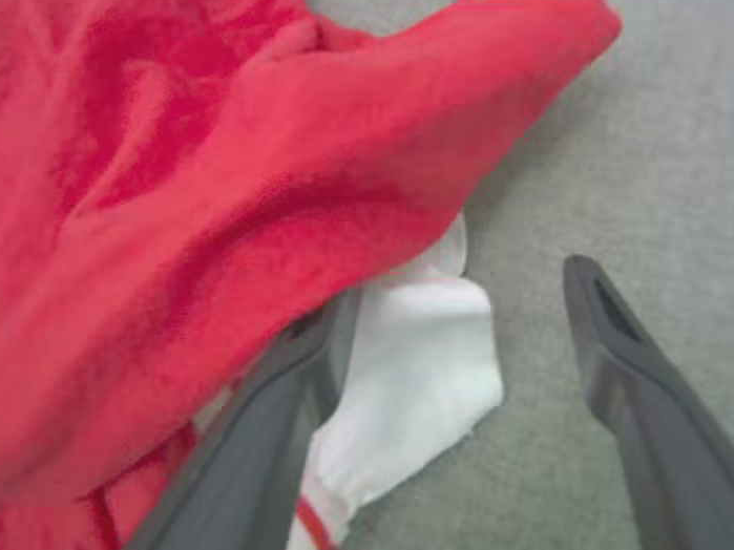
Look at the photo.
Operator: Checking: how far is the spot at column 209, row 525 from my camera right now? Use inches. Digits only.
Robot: 2.6
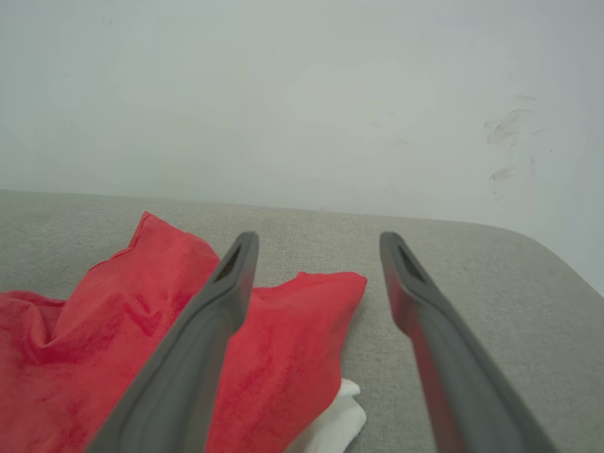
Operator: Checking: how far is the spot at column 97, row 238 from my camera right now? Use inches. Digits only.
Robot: 14.1
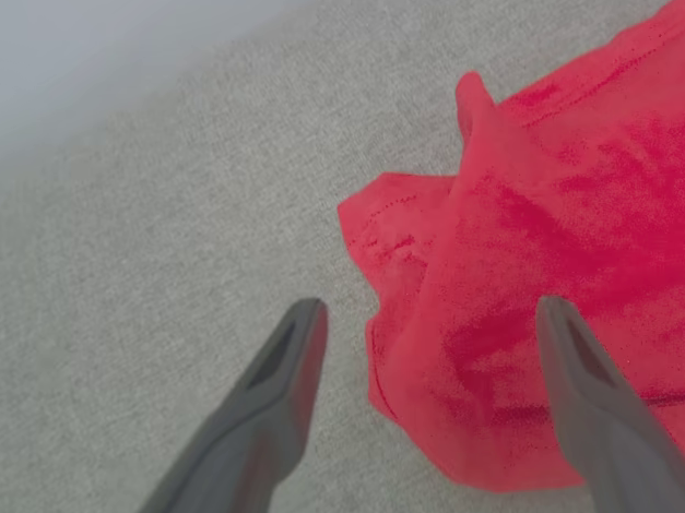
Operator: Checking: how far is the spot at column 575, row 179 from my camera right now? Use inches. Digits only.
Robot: 7.0
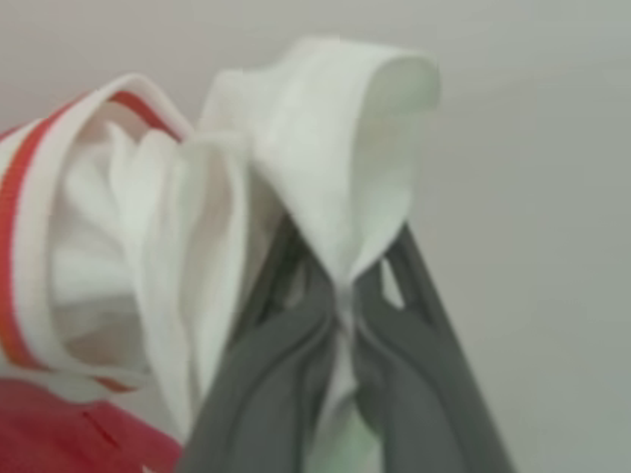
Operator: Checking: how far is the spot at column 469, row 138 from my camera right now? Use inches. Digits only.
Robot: 13.0
